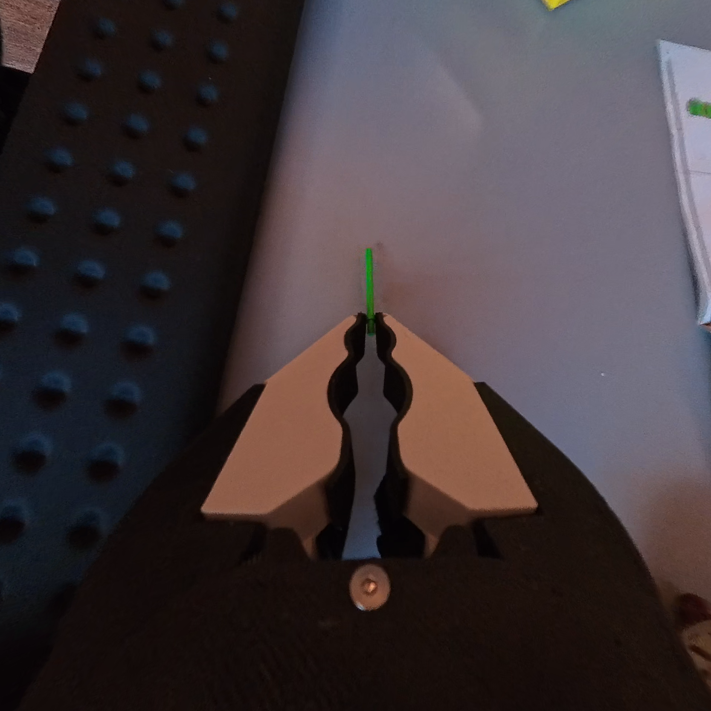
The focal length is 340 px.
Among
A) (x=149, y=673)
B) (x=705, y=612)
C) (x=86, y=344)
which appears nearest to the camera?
(x=149, y=673)

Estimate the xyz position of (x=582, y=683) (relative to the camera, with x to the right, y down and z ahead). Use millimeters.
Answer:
(28, 40, 41)

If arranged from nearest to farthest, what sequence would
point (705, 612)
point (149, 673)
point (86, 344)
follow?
point (149, 673) → point (86, 344) → point (705, 612)

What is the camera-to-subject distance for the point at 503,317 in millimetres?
178

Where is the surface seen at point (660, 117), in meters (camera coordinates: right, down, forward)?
(0.198, -0.154, 0.208)

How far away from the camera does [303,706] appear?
4.1 centimetres

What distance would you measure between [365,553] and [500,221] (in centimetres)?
18.3

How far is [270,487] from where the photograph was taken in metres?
0.070

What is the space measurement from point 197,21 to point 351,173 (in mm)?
91

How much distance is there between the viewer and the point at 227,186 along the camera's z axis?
0.482 ft

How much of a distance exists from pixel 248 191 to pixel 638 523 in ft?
0.825

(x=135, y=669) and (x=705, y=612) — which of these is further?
(x=705, y=612)

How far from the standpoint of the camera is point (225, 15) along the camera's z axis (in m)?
0.157

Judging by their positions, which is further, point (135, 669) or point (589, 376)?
point (589, 376)

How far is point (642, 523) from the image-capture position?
0.563ft

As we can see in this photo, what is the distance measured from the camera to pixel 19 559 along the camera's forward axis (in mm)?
121

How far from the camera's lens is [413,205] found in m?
0.180

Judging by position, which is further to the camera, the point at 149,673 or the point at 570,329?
the point at 570,329

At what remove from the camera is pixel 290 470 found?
73 millimetres

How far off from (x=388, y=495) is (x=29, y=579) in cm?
12.8

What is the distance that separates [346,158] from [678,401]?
0.745 feet

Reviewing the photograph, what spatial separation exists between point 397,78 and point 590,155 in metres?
0.124

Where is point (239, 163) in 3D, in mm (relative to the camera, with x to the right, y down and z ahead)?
(-49, -83, 150)
